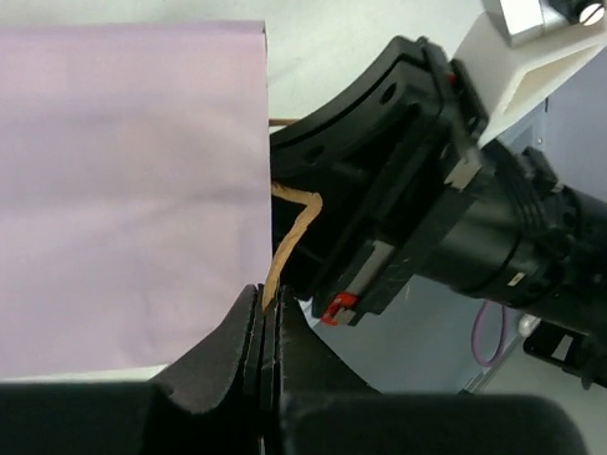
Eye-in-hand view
Operator: Please compare the point at (524, 231) and the point at (402, 335) and say which is nearer to the camera.
(A) the point at (402, 335)
(B) the point at (524, 231)
Robot: B
Operator: distance from camera to the point at (24, 169)?
(A) 171 millimeters
(B) 111 millimeters
(C) 72 millimeters
Robot: A
Operator: need distance the point at (524, 231) to the point at (143, 6)
(A) 173 millimeters
(B) 682 millimeters
(C) 273 millimeters
(D) 432 millimeters
Robot: C
Operator: camera distance: the point at (399, 70) less than the point at (281, 321)?
(A) No
(B) Yes
Robot: A
Operator: Are the camera and the point at (203, 72) separated by more than 80 millimeters?
(A) Yes
(B) No
Robot: A
